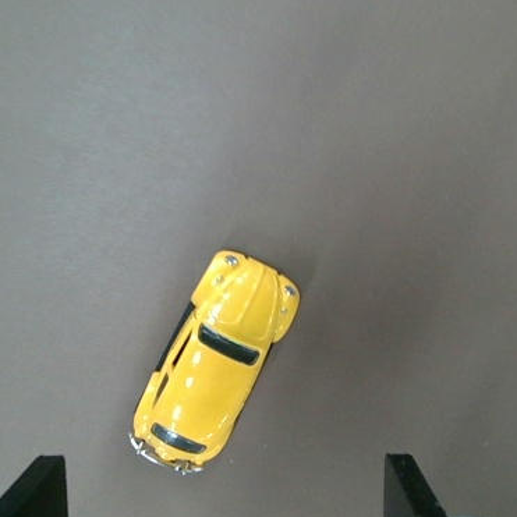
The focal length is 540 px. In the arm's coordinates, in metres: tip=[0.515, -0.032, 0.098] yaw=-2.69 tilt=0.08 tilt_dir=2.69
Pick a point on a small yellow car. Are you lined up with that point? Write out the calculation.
Small yellow car: at (238, 314)
Where the gripper would land: (229, 374)
Offset right in the image: about 0.005 m
Offset up in the image: about 0.026 m
Image right, in the arm's axes = (cos(yaw), sin(yaw)) = (cos(-2.69), sin(-2.69)) = (-0.900, -0.436)
Image up, in the arm's axes = (-sin(yaw), cos(yaw)) = (0.436, -0.900)
Move = offset right * image right + offset up * image up = 0.005 * (-0.900, -0.436) + 0.026 * (0.436, -0.900) = (0.007, -0.026) m
Goal = tip + move = (0.515, -0.032) + (0.007, -0.026) = (0.522, -0.058) m
Length of the move = sqrt(0.007^2 + (-0.026)^2) = 0.027 m
Lined up (within 0.02 m)? 0.027 >= 0.02, so no
